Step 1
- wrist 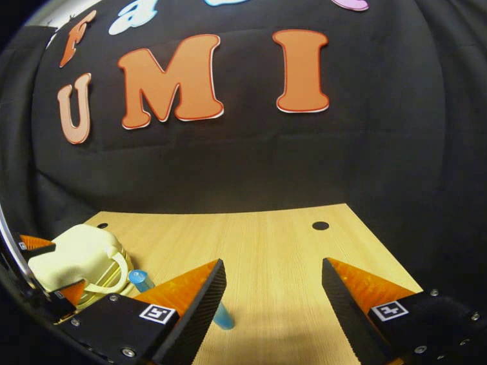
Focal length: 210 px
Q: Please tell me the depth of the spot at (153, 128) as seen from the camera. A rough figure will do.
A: The camera is 62 centimeters from the spot at (153, 128).
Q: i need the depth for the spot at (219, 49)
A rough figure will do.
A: That's 49 centimeters.
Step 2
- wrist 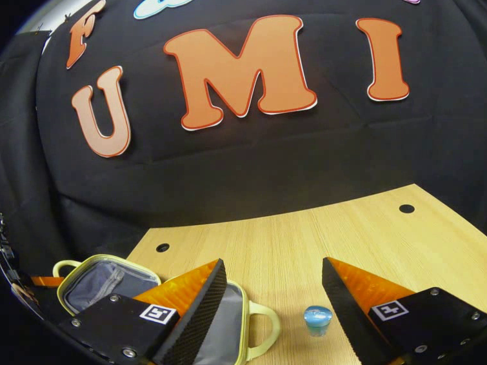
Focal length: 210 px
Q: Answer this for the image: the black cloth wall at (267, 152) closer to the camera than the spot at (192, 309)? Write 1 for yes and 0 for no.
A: 0
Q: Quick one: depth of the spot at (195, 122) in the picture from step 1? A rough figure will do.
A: Depth: 61 centimeters.
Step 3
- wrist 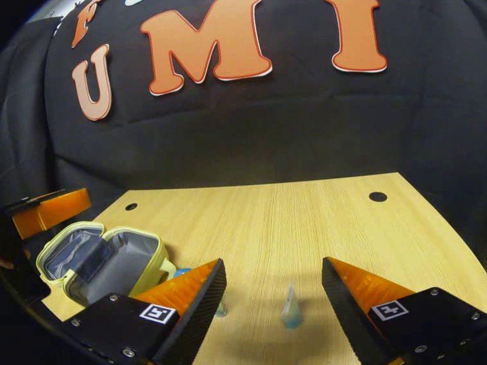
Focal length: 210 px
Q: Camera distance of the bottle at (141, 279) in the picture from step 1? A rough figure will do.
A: Depth: 28 centimeters.
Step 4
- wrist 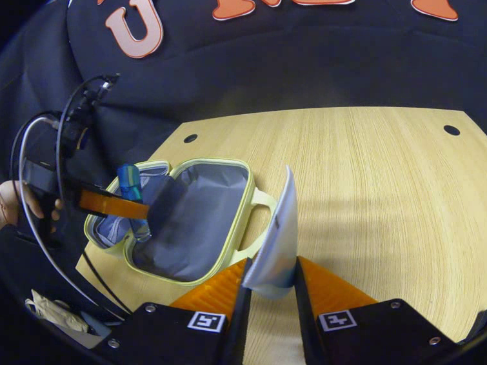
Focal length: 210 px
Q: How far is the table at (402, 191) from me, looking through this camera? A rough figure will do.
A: The camera is 32 centimeters from the table at (402, 191).
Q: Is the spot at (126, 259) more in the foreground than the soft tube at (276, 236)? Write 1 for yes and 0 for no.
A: 0
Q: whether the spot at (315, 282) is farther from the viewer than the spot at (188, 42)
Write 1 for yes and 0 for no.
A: 0
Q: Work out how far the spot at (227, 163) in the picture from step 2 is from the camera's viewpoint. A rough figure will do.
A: About 61 centimeters from the camera.
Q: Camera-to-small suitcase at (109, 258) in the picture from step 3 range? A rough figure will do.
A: Around 43 centimeters.
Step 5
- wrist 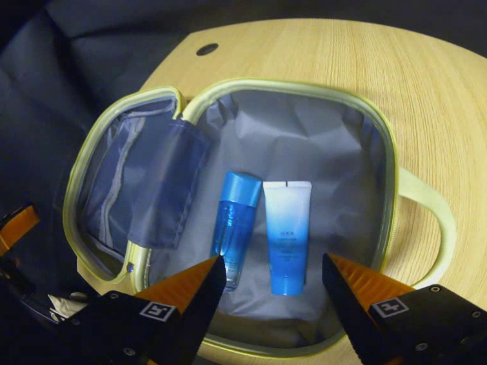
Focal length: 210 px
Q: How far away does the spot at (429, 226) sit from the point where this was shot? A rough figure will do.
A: Around 17 centimeters.
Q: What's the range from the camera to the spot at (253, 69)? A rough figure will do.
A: It's roughly 32 centimeters from the lens.
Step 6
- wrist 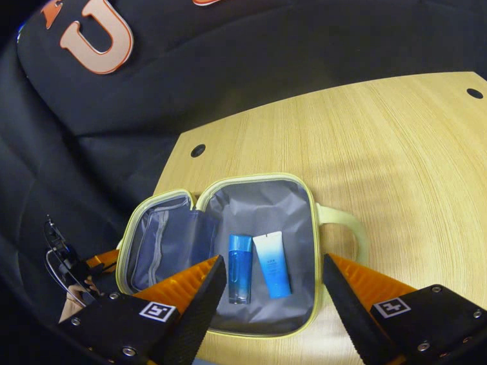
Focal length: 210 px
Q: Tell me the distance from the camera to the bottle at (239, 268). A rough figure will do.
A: 31 centimeters, roughly.
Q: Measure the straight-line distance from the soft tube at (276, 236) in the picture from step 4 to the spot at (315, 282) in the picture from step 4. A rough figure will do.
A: Approximately 4 centimeters.
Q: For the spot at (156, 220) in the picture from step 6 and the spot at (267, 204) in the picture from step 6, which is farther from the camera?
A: Farther: the spot at (156, 220) in the picture from step 6
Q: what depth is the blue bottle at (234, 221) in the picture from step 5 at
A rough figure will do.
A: It's roughly 21 centimeters from the lens.
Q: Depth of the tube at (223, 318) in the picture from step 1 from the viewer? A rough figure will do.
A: Around 27 centimeters.
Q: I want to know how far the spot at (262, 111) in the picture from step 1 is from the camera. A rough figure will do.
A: Maybe 58 centimeters.
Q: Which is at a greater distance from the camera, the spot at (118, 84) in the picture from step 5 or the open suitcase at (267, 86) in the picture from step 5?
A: The spot at (118, 84) in the picture from step 5.
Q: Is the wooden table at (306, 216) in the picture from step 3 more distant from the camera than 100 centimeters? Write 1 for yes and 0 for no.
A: 0
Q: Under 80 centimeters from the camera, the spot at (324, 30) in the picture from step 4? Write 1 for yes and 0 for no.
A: 1
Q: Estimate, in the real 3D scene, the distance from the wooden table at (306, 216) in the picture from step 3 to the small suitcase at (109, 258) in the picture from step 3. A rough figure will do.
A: ~54 centimeters
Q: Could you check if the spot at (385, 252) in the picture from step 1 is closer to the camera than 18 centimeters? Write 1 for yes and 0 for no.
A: 0
